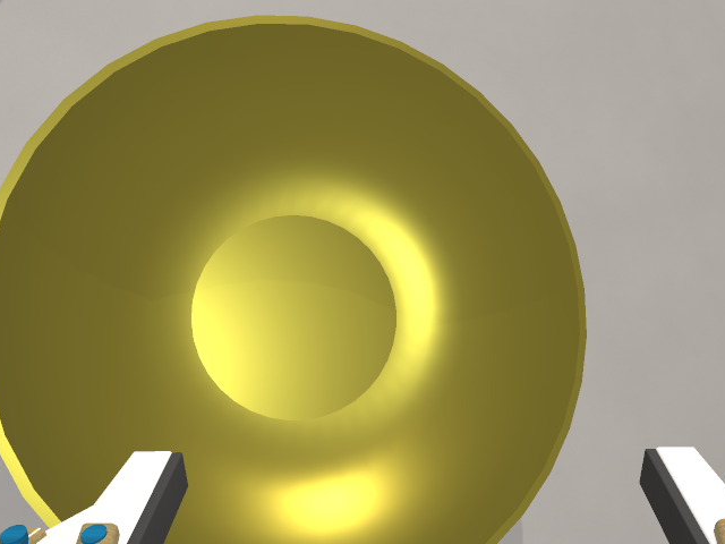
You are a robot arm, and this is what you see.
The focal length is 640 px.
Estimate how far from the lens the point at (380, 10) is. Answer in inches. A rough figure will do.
The camera sees the point at (380, 10) at a depth of 11 inches.
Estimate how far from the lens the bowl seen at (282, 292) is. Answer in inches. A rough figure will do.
The camera sees the bowl seen at (282, 292) at a depth of 10 inches.
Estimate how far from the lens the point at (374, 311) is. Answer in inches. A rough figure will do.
The camera sees the point at (374, 311) at a depth of 10 inches.
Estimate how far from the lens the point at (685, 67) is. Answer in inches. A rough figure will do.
The camera sees the point at (685, 67) at a depth of 13 inches.
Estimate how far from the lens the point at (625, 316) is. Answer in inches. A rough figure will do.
The camera sees the point at (625, 316) at a depth of 12 inches.
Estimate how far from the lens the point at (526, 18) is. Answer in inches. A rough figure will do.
The camera sees the point at (526, 18) at a depth of 12 inches.
